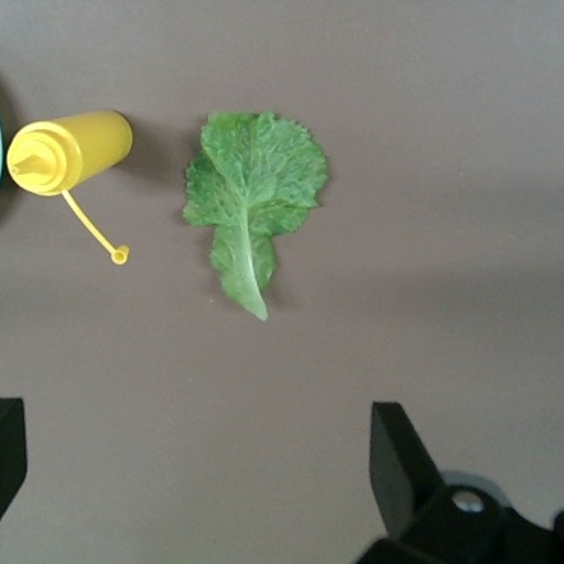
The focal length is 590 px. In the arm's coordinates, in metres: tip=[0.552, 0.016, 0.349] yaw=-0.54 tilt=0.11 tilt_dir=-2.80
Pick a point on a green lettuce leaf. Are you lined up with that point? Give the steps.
Green lettuce leaf: at (257, 177)
Where the gripper would land: (253, 193)
Offset right in the picture ≈ 0.003 m
Offset up in the picture ≈ 0.014 m
Picture right, in the arm's axes = (cos(yaw), sin(yaw)) = (cos(-0.54), sin(-0.54)) = (0.858, -0.514)
Picture up, in the arm's axes = (-sin(yaw), cos(yaw)) = (0.514, 0.858)
Move = offset right · picture right + offset up · picture up = 0.003 · (0.858, -0.514) + 0.014 · (0.514, 0.858) = (0.010, 0.010) m
New position = tip + move = (0.552, 0.016) + (0.010, 0.010) = (0.562, 0.026) m
Length of the move = √(0.010² + 0.010²) = 0.014 m
Lined up (within 0.02 m)? 0.014 < 0.02, so yes
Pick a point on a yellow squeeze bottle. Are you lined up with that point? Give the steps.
Yellow squeeze bottle: at (53, 154)
Where the gripper would land: (253, 193)
Offset right in the picture ≈ -0.116 m
Offset up in the picture ≈ 0.049 m
Picture right, in the arm's axes = (cos(yaw), sin(yaw)) = (cos(-0.54), sin(-0.54)) = (0.858, -0.514)
Picture up, in the arm's axes = (-sin(yaw), cos(yaw)) = (0.514, 0.858)
Move = offset right · picture right + offset up · picture up = -0.116 · (0.858, -0.514) + 0.049 · (0.514, 0.858) = (-0.074, 0.102) m
New position = tip + move = (0.552, 0.016) + (-0.074, 0.102) = (0.478, 0.118) m
Length of the move = √((-0.074)² + 0.102²) = 0.126 m
Lined up (within 0.02 m)? 0.126 ≥ 0.02, so no
